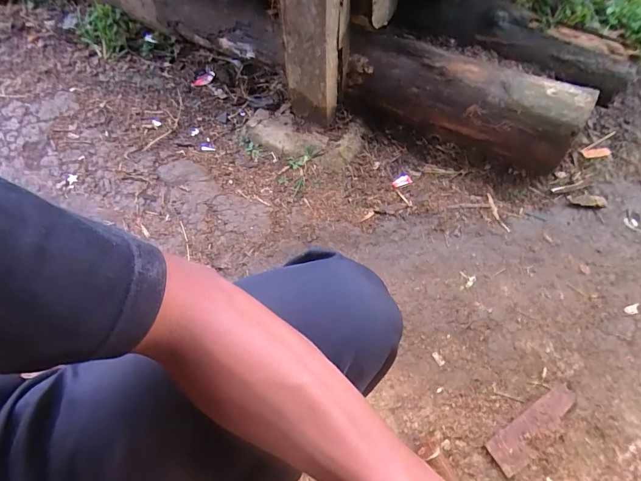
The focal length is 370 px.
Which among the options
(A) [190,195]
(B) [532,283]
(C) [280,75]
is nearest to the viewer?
(B) [532,283]

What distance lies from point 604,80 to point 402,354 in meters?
0.773

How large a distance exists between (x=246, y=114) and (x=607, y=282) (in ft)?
3.043

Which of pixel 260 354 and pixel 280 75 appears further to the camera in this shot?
pixel 280 75

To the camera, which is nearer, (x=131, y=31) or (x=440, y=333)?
(x=440, y=333)

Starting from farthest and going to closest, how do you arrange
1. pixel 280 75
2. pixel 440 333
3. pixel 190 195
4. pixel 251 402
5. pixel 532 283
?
pixel 280 75
pixel 190 195
pixel 532 283
pixel 440 333
pixel 251 402

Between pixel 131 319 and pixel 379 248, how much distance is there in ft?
2.188

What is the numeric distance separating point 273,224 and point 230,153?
251 millimetres

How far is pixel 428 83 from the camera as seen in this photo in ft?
2.883

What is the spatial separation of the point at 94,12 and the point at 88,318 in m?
1.325

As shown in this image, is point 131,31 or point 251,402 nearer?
point 251,402

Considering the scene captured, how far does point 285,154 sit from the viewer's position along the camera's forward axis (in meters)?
0.942

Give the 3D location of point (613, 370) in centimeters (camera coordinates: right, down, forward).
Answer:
(50.8, 22.6, 65.0)

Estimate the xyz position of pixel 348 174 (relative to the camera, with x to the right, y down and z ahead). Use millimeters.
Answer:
(68, -161, 913)

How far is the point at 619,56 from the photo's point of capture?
829 millimetres

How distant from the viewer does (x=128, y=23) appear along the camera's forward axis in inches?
44.26

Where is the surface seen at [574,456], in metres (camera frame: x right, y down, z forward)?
(0.393, 0.335, 0.580)

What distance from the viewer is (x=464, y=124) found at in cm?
85.8

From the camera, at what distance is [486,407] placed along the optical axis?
0.621 meters

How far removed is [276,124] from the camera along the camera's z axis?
965mm

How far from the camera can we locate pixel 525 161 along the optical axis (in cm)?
84.3

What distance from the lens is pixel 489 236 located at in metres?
0.842

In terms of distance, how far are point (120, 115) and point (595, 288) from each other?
1191 mm
